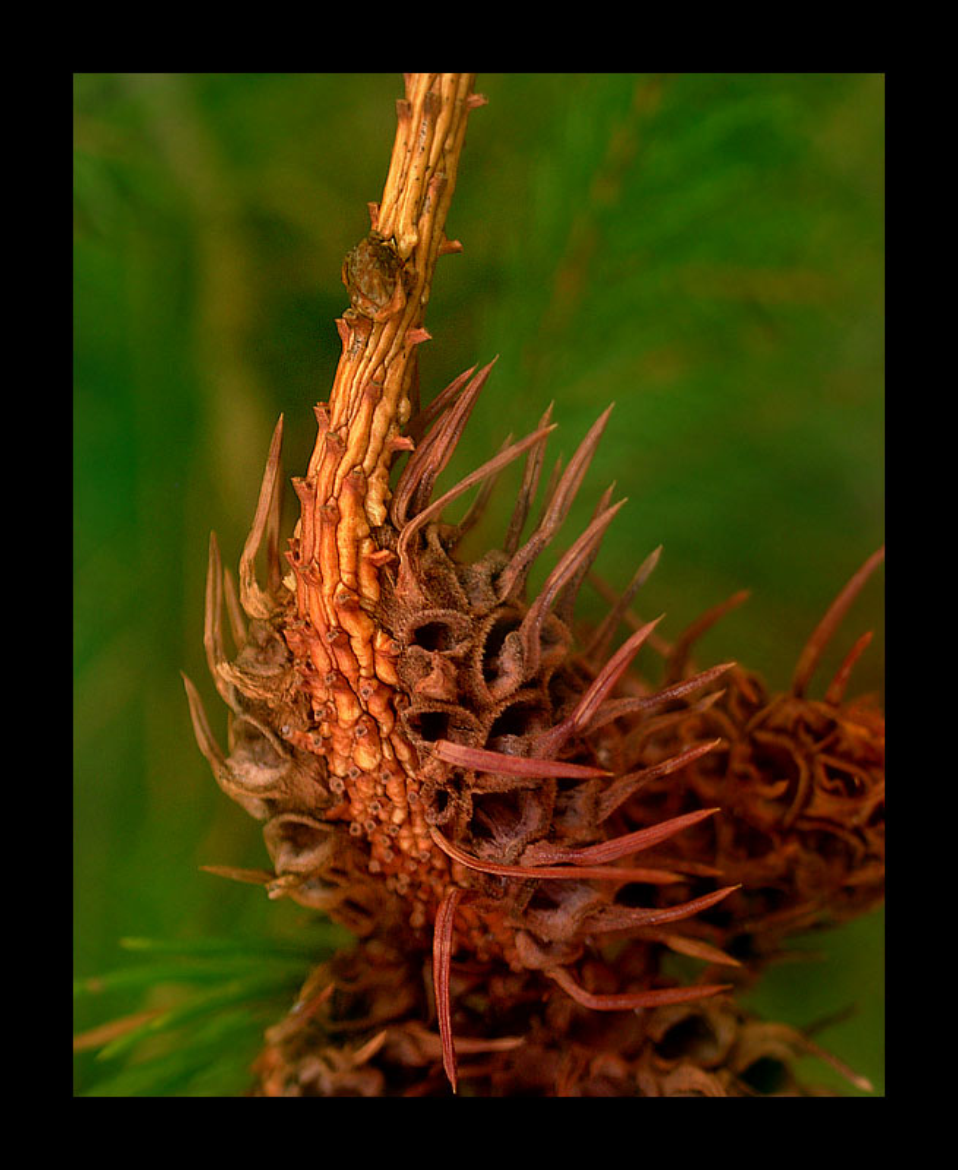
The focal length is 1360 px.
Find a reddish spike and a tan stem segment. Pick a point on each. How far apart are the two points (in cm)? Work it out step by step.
Reddish spike: pixel (557, 869), depth ≈ 5.5 cm
Tan stem segment: pixel (361, 471), depth ≈ 5.3 cm
Offset across the image ≈ 1.8 cm
Depth offset = 5.5 - 5.3 = 0.2 cm
Distance = √(offset across the image² + depth offset²) = √(1.8² + 0.2²) = 1.8 cm
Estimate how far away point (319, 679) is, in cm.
5.5
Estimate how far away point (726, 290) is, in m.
0.074
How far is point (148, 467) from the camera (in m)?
0.064
